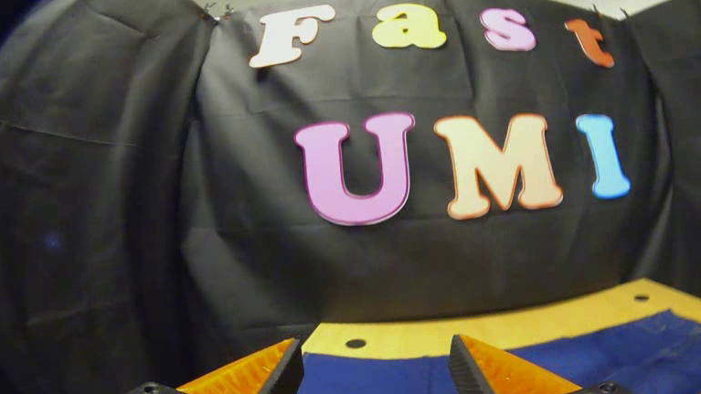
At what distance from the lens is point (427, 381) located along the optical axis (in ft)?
1.381

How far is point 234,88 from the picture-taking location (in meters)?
0.772

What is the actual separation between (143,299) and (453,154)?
0.895m

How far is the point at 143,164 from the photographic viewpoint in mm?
626

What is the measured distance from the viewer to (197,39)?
778mm

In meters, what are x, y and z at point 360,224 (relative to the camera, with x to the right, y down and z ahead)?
(0.024, 0.075, 0.706)

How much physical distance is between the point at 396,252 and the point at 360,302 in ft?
0.622

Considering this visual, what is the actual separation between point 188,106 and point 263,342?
2.796 feet

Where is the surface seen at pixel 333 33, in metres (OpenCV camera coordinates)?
(-0.065, -0.567, 0.763)

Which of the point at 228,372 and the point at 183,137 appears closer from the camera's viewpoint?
the point at 228,372

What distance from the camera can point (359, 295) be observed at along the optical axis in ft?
2.391

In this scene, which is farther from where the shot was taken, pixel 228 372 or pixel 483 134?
pixel 483 134

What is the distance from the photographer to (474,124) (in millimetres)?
677

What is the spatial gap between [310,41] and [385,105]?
359mm

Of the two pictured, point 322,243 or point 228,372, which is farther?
point 322,243

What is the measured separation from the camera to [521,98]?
0.669 m

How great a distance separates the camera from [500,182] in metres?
0.658

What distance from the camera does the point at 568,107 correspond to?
2.114 feet

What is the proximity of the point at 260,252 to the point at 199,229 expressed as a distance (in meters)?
0.205

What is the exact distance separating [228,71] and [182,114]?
0.203 m

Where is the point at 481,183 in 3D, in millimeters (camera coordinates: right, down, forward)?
(321, -43, 670)
